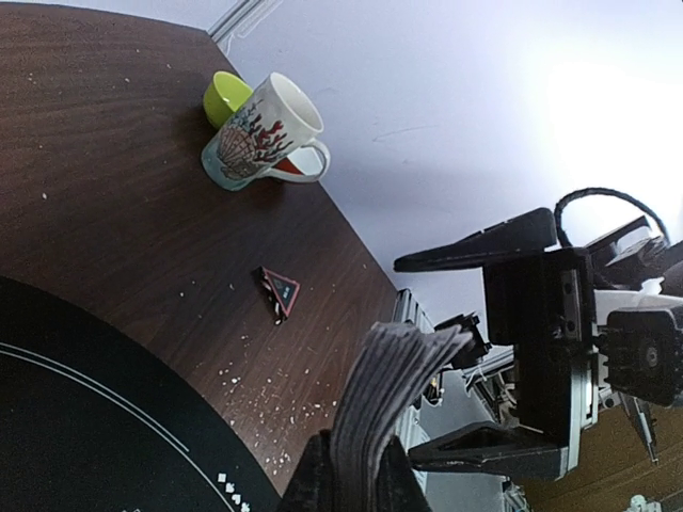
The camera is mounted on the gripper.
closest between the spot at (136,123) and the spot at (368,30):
spot at (136,123)
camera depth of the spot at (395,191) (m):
0.721
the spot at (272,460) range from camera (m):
0.287
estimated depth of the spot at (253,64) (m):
0.682
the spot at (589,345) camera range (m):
0.160
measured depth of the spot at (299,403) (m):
0.356
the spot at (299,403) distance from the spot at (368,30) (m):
0.671
